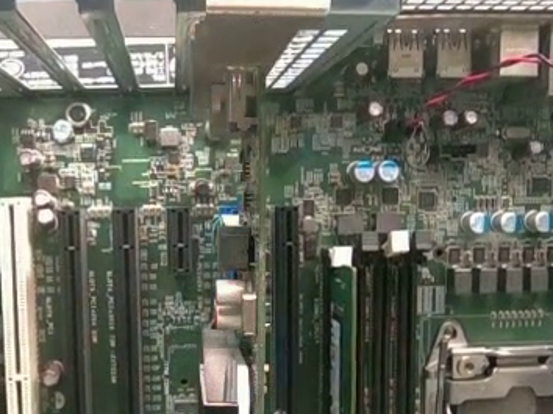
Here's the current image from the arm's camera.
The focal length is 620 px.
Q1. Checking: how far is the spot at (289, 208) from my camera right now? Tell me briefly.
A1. Around 23.5 cm.

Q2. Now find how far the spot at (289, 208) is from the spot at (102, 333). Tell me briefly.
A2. Roughly 8.7 cm in a straight line.

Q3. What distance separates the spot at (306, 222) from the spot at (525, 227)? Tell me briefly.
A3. Looks like 8.8 cm.

